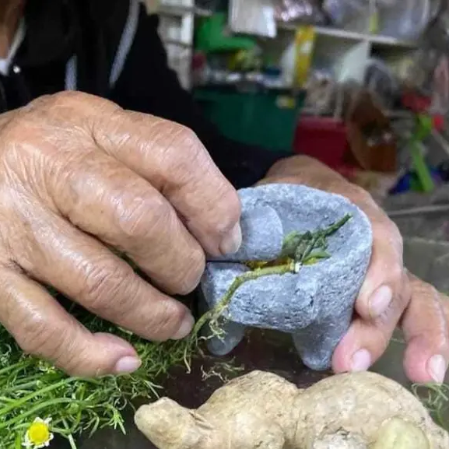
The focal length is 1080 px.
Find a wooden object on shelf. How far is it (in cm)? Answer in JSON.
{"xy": [370, 134], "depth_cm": 271.1}
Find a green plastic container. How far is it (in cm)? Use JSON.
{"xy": [254, 116], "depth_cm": 242.9}
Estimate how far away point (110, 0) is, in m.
1.672
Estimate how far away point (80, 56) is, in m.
1.632
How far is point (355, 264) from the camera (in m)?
1.262
